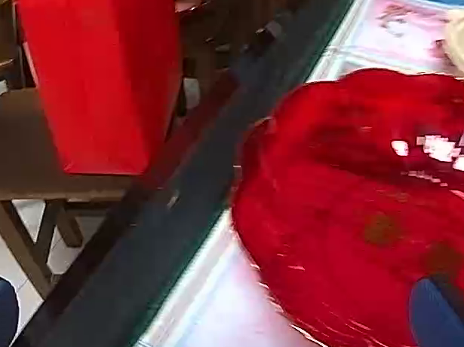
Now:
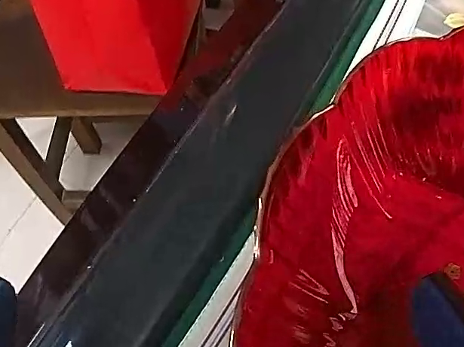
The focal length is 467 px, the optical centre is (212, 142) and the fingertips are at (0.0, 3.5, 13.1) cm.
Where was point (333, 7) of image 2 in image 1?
[270, 86]
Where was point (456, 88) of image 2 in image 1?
[348, 112]
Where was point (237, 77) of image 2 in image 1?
[203, 142]
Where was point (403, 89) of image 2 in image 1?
[312, 116]
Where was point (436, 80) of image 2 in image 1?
[334, 108]
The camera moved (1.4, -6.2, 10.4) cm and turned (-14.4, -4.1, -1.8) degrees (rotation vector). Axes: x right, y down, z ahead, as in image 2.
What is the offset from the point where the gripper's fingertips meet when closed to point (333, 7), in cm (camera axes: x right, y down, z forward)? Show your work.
Match in image 1: (270, 86)
Lens distortion: too large to triangulate
Depth ≈ 21.9 cm
Right of the camera ≈ 6.0 cm
Down from the camera ≈ -6.7 cm
From the fingertips = (right, down, depth) - fingertips = (6.0, -6.7, 21.9) - (0.0, 3.5, 13.1) = (6.0, -10.2, 8.8) cm
Is that point where the fingertips would close? no
